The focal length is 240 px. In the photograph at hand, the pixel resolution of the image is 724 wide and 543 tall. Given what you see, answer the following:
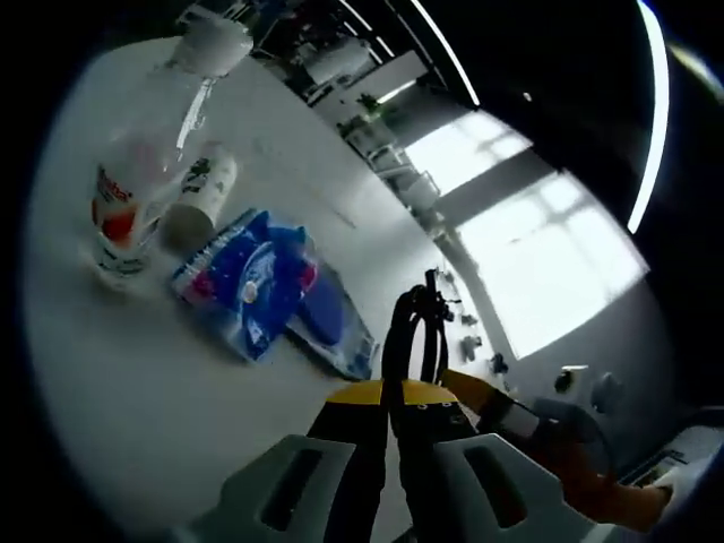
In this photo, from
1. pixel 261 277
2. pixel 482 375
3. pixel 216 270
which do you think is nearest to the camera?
pixel 216 270

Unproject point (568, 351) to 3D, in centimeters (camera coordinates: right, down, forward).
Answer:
(168.0, 66.9, 165.3)

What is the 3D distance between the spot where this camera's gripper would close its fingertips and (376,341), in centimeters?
25.2

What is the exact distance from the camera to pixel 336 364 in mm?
249

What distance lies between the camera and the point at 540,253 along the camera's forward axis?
214.7cm

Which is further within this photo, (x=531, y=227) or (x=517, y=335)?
(x=531, y=227)

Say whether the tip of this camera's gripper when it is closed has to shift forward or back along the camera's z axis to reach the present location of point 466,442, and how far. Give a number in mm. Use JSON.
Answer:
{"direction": "back", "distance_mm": 69}

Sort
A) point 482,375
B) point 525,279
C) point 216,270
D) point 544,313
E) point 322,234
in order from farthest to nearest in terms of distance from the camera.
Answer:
point 525,279 > point 544,313 > point 482,375 > point 322,234 > point 216,270

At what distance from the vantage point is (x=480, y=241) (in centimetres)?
261.7

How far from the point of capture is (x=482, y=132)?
3244 mm

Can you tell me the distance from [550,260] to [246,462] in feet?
8.76

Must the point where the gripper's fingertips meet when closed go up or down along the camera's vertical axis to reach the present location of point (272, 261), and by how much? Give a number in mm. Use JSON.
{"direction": "up", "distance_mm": 66}

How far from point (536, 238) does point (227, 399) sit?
279.4 cm

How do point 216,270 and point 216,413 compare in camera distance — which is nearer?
point 216,413

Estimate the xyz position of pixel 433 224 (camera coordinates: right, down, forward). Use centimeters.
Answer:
(46.7, -51.3, 222.8)

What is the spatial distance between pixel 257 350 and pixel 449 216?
3.09 m

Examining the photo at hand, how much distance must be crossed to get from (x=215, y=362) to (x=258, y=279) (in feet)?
0.28

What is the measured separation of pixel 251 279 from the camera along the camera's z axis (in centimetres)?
18.7

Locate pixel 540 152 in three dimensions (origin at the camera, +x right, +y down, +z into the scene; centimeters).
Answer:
(216.3, -175.7, 249.2)

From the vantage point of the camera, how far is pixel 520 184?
99.86 inches

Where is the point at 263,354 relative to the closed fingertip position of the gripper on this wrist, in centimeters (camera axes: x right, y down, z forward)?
(-10.7, 1.8, 6.3)

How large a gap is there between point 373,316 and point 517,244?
246.3cm

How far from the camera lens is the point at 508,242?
2407mm

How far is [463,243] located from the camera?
8.966 ft

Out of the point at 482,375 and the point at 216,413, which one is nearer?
the point at 216,413

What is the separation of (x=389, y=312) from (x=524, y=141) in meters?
3.69

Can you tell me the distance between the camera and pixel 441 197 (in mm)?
3186
